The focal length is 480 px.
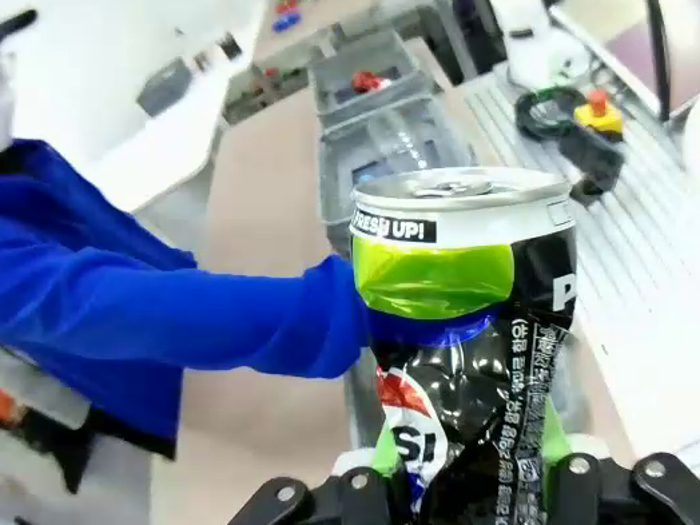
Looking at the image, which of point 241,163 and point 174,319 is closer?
point 174,319

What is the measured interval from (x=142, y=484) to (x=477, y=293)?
1.53m

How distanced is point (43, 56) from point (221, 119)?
1.59 m

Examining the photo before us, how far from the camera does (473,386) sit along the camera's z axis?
4.01 inches

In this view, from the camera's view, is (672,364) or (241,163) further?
(241,163)

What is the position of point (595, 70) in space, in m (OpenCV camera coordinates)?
(0.559, -0.455, 0.963)

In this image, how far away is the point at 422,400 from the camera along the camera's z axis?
10.7 centimetres

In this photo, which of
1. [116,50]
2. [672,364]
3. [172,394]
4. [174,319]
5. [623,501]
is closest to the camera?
[623,501]

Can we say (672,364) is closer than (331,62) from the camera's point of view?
Yes

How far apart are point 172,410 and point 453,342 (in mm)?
739

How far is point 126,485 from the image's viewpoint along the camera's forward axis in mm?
1282

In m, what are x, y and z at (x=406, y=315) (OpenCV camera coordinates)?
(0.012, 0.012, 0.105)

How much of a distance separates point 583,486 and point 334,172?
31.58 inches

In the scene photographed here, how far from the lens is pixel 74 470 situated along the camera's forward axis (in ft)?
4.33

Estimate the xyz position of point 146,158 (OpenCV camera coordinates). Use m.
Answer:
(-0.623, -0.321, 1.371)

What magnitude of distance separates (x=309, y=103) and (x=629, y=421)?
3.071 feet

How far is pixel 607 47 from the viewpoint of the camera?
891 mm

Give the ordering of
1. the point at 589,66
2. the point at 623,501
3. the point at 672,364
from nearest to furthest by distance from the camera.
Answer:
the point at 623,501 → the point at 672,364 → the point at 589,66

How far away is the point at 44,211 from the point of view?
2.019ft

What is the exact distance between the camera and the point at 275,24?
1829 millimetres

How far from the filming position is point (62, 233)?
0.64 m

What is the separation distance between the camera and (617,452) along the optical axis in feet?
1.33

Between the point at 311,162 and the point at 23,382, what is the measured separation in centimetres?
84.5
